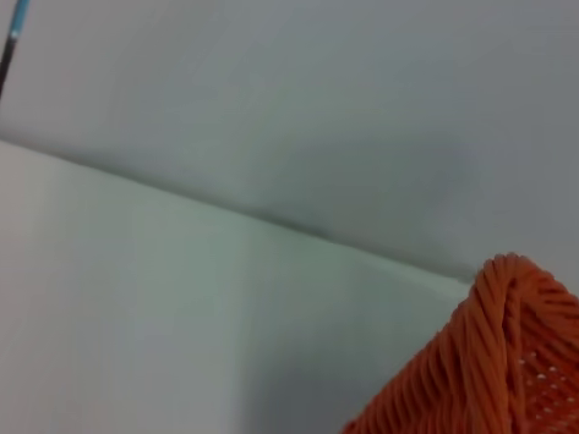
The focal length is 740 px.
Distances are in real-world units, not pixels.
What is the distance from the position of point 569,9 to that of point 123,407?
0.25 m

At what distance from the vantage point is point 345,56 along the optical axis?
13.09 inches

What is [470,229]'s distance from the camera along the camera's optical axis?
1.365 ft

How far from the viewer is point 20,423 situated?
289 mm

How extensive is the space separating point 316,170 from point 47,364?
162mm

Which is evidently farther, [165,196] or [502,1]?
[165,196]

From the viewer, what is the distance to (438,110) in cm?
35.1

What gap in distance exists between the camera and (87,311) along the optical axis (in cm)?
33.2

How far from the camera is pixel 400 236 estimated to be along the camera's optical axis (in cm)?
42.5

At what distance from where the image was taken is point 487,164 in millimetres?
376

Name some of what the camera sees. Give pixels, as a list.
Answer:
- orange basket [522, 416]

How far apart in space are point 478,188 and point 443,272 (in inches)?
2.98

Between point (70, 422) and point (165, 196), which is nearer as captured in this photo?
point (70, 422)

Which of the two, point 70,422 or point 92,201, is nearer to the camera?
point 70,422

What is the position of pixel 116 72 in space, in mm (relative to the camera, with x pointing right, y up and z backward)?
(-80, 67, -349)

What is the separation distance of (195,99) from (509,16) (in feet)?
0.48

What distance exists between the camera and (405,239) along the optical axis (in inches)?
16.79

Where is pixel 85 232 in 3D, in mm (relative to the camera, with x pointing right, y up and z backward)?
(-98, -8, -357)
